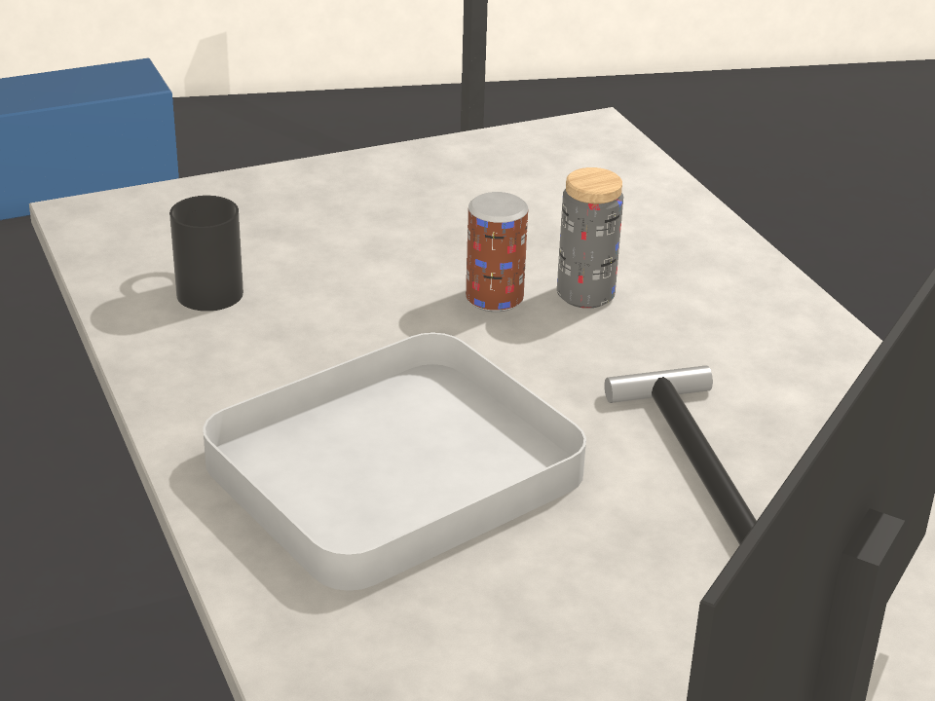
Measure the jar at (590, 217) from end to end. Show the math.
Real size ≈ 15.8 cm
Edges: (585, 308), (594, 168)
Size in the image = √((594 − 585)² + (308 − 168)²) = 140 px
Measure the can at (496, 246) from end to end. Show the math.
Real size ≈ 13.4 cm
Edges: (495, 312), (498, 192)
Size in the image = √((498 − 495)² + (312 − 192)²) = 120 px
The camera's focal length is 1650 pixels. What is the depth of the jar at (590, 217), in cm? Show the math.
Depth = focal length × real size / size in the image = 1650 × 15.8 / 140 = 186.2 cm
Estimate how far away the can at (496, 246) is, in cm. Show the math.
Depth = focal length × real size / size in the image = 1650 × 13.4 / 120 = 184.2 cm
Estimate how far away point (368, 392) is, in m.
1.71
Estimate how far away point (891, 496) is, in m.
1.20
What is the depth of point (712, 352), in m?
1.79
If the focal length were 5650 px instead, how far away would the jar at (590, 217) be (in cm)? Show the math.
Depth = focal length × real size / size in the image = 5650 × 15.8 / 140 = 637.6 cm
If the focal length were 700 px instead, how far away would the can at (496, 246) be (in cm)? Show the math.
Depth = focal length × real size / size in the image = 700 × 13.4 / 120 = 78.2 cm
